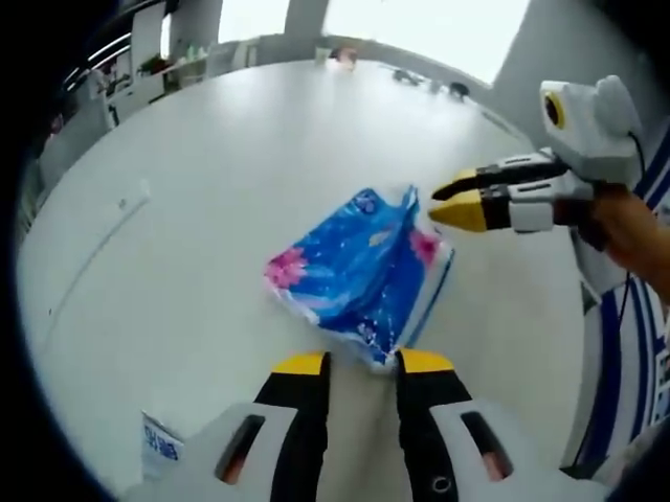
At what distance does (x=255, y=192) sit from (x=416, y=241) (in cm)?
15.8

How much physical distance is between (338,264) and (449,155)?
307 mm

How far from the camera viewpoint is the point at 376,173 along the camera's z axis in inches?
9.80

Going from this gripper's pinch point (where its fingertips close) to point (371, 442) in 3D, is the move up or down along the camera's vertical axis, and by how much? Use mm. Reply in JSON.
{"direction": "down", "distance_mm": 67}

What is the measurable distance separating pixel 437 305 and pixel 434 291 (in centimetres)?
1.2

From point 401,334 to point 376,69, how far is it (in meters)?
1.176

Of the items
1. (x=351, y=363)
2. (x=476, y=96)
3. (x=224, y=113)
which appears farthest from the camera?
(x=476, y=96)

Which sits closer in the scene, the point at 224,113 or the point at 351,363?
the point at 351,363

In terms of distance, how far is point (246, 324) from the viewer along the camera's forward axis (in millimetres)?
132

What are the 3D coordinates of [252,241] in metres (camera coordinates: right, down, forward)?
(-0.084, -0.014, 0.167)

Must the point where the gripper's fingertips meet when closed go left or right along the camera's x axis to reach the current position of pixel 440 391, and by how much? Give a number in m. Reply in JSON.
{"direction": "right", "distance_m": 0.036}

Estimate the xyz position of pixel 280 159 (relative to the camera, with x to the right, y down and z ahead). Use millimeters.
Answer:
(-88, -115, 230)

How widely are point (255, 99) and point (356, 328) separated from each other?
470 mm

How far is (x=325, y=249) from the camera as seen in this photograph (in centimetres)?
16.6

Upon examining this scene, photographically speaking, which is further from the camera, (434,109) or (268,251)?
(434,109)

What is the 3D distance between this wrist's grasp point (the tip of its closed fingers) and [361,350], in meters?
0.009

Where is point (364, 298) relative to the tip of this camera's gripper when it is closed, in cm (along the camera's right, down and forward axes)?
(0.8, -2.5, 1.1)

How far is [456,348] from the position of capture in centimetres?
15.2

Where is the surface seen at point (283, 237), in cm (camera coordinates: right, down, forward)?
(-5.9, -1.6, 17.4)

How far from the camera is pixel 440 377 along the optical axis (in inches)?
3.24

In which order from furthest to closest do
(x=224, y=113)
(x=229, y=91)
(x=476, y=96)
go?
1. (x=476, y=96)
2. (x=229, y=91)
3. (x=224, y=113)

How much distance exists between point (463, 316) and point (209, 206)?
251 millimetres

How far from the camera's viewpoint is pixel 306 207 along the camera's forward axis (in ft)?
0.646

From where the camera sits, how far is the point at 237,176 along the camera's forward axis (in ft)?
0.669

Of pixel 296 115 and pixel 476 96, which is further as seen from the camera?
pixel 476 96

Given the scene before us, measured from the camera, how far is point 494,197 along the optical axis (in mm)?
130

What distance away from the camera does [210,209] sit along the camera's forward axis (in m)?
0.175
